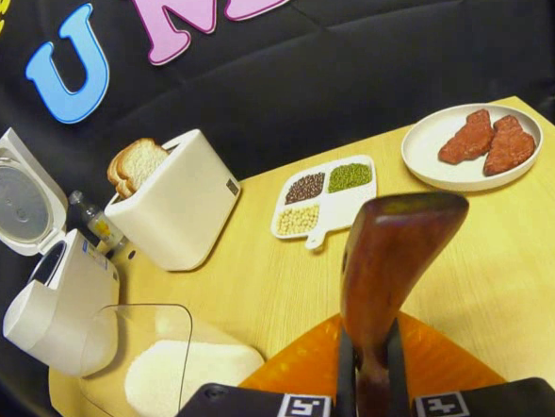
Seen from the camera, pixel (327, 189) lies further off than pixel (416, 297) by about 18.7cm.
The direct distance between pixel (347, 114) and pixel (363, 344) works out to 57.2cm.
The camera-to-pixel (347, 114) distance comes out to 59.3cm.
